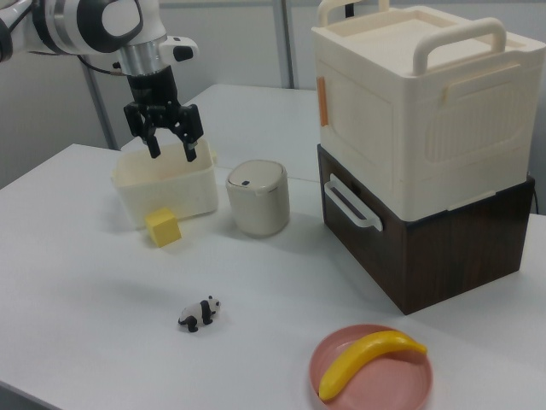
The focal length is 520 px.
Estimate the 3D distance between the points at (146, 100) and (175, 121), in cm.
6.4
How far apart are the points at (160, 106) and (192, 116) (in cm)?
5.9
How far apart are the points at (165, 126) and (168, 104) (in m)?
0.04
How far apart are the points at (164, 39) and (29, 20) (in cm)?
19.5
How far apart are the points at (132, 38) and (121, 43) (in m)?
0.05
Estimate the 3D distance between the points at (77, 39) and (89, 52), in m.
0.03
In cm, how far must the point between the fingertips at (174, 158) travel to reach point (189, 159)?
4.5
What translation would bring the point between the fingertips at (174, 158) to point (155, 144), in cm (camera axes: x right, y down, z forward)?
-3.6, -2.6, 0.8
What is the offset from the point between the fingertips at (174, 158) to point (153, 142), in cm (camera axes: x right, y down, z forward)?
-3.9, -3.0, 0.0
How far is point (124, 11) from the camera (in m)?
0.73
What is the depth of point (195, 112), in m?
0.88
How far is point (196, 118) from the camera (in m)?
0.89
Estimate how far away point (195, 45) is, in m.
0.84
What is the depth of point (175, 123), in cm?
90.1
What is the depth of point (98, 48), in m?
0.73
